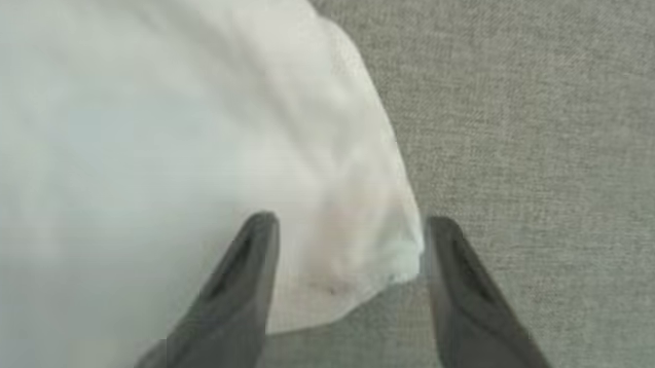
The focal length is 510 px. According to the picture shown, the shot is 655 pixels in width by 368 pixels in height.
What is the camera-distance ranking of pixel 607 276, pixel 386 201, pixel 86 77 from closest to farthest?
pixel 86 77
pixel 386 201
pixel 607 276

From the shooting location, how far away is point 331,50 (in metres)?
0.112

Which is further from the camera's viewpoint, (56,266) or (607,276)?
(607,276)

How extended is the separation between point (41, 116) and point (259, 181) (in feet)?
0.153

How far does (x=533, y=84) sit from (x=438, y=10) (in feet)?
0.110

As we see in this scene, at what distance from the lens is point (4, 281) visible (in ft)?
0.343

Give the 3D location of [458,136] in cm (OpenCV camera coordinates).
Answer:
(3.3, -1.2, 12.9)

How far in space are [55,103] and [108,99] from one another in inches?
0.41

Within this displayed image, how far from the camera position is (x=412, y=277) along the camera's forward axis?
132mm

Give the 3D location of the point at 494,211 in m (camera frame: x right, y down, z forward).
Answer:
(0.045, 0.007, 0.135)

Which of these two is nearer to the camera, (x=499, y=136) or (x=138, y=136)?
(x=138, y=136)

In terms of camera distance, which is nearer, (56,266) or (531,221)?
(56,266)

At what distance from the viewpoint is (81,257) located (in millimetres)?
108

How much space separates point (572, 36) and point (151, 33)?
0.107 meters

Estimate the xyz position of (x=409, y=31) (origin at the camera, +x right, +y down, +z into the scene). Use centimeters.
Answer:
(2.0, -3.7, 12.1)

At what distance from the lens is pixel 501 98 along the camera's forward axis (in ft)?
0.429

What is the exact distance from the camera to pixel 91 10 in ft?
0.331

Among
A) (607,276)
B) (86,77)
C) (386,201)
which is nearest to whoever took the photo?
(86,77)

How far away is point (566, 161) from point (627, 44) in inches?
1.50

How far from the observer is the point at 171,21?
0.341 ft

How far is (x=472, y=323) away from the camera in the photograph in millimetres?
80

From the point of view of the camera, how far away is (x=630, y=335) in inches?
6.18

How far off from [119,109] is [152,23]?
0.76 inches
